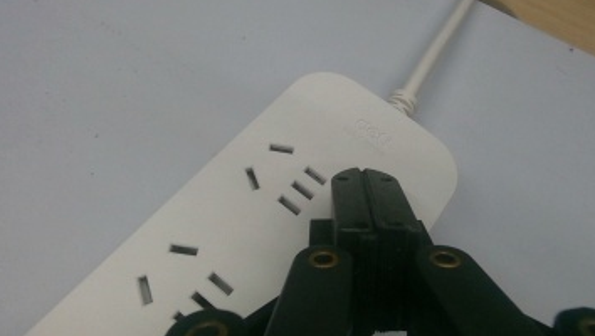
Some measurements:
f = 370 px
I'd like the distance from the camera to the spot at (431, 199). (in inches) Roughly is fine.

5

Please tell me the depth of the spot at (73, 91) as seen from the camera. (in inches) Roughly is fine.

6

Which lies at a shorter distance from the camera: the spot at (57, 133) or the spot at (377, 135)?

spot at (377, 135)

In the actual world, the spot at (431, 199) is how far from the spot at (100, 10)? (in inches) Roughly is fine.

7

